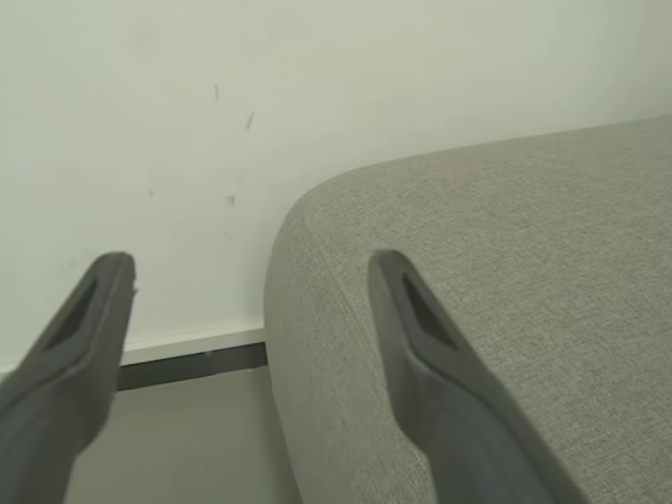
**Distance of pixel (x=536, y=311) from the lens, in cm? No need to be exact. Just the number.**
34

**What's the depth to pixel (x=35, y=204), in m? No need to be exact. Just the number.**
0.63

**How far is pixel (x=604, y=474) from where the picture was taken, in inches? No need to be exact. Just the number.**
10

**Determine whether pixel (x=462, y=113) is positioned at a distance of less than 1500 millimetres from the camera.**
Yep

